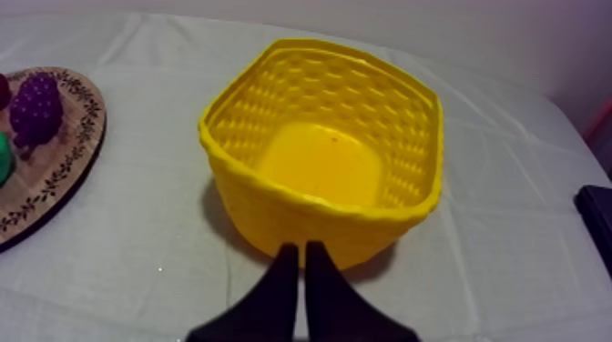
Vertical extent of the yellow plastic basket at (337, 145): 11 cm.
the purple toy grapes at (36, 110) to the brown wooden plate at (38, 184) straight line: 8 cm.
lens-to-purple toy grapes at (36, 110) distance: 29 cm.
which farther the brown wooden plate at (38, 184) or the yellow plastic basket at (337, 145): The yellow plastic basket.
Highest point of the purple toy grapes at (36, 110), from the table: 5 cm.
